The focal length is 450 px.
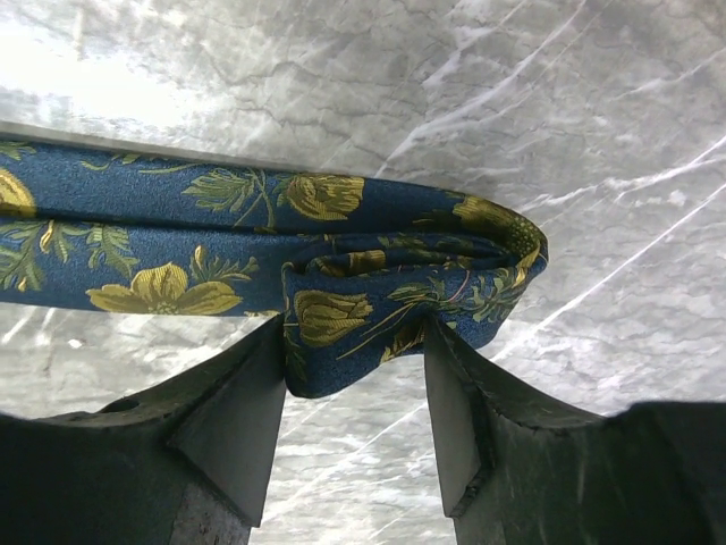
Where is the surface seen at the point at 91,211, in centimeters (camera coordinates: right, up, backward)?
(-7.9, 1.6, -12.5)

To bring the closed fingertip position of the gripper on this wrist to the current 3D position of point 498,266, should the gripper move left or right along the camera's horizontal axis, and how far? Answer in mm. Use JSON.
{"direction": "right", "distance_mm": 46}

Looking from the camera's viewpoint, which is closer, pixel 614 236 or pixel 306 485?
pixel 614 236

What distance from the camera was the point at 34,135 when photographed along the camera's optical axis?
0.393 ft

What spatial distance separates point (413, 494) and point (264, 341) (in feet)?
0.640

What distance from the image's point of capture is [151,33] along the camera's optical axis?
11.1 cm

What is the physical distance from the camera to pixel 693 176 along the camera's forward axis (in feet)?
0.531

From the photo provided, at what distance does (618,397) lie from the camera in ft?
0.788

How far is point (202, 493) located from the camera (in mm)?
76

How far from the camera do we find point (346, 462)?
0.235 m

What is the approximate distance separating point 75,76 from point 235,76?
4.0 cm

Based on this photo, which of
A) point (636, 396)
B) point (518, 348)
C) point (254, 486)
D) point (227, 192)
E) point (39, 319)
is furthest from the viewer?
point (636, 396)

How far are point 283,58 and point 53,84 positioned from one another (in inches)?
2.32

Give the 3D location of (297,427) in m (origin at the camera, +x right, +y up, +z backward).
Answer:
(-0.035, -0.075, -0.212)

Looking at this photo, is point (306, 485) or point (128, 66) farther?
point (306, 485)

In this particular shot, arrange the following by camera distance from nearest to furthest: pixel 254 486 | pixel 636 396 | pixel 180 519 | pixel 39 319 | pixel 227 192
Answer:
pixel 180 519
pixel 254 486
pixel 227 192
pixel 39 319
pixel 636 396

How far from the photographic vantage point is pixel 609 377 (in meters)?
0.228

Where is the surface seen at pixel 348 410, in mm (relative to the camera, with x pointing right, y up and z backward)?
(-11, -66, -210)

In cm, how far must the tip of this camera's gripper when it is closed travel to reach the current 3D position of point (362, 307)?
2.6

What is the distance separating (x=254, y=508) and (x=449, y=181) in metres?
0.110

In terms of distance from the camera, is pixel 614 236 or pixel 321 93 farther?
pixel 614 236

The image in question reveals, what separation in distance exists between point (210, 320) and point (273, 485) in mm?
120

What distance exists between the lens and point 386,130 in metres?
0.134

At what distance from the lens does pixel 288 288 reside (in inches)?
4.82

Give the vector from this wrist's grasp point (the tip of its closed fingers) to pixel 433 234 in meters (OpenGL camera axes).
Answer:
(0.025, 0.030, 0.007)

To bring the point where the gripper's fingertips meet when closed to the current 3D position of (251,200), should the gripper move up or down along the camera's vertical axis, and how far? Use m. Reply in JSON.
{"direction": "up", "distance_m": 0.039}

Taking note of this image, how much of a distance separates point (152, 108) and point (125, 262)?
45 mm
